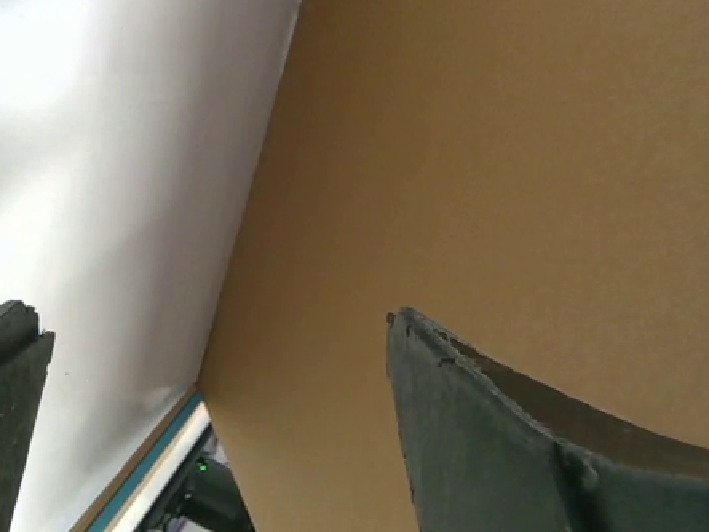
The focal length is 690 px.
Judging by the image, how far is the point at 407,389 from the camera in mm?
136

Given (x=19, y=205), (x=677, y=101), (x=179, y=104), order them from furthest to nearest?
(x=179, y=104)
(x=677, y=101)
(x=19, y=205)

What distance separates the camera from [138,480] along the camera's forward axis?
17.33 inches

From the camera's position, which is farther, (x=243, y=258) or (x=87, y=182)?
(x=243, y=258)

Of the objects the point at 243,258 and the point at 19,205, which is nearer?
the point at 19,205

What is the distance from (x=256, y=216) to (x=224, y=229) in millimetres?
23

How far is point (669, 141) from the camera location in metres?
0.233

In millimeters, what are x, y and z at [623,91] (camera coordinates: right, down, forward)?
(88, -58, 244)

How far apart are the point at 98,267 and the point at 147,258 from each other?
0.053 meters

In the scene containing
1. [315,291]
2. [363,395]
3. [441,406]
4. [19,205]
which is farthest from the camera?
[315,291]

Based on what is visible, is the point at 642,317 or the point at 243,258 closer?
the point at 642,317

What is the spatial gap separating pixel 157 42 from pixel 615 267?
0.181 meters

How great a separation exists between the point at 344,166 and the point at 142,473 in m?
0.245

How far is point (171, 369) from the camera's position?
458 millimetres

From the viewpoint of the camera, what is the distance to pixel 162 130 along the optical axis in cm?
28.6

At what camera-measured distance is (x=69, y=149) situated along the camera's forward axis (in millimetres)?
219

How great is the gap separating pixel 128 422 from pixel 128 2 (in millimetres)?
274

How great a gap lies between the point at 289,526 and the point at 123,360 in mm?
167

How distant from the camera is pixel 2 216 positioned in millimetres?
195

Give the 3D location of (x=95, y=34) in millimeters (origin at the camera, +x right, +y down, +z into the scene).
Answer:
(-82, -73, 206)

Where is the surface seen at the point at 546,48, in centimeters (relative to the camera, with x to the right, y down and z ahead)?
(6.9, -8.0, 26.4)

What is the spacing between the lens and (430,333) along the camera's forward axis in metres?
0.126

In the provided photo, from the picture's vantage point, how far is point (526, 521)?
3.23 inches
